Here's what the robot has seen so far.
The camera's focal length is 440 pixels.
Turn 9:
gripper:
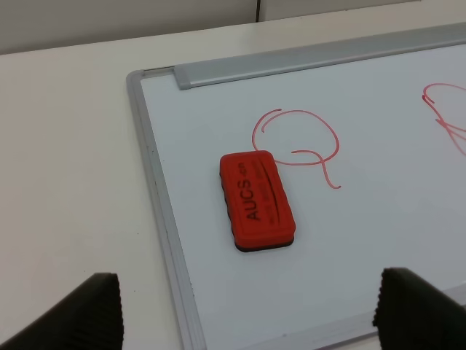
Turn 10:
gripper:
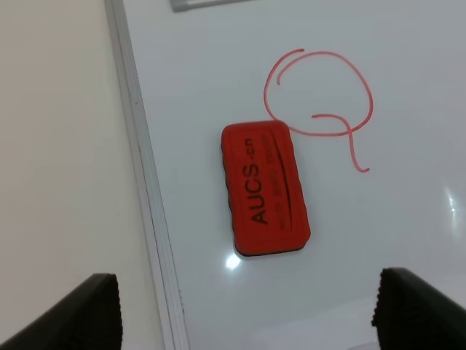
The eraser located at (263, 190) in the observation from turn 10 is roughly 2.3 inches across.
